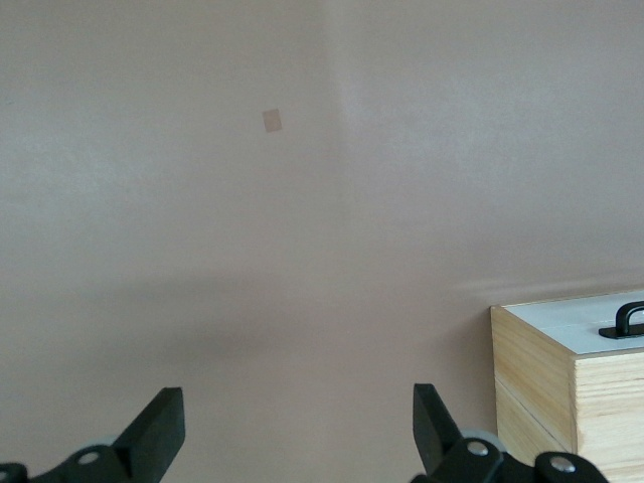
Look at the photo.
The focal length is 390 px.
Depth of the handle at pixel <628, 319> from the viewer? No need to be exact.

~43 cm

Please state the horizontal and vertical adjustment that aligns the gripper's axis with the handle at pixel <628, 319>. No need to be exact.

right: 35 cm / down: 4 cm

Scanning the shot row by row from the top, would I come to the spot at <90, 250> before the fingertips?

yes

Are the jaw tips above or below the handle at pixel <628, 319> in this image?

below

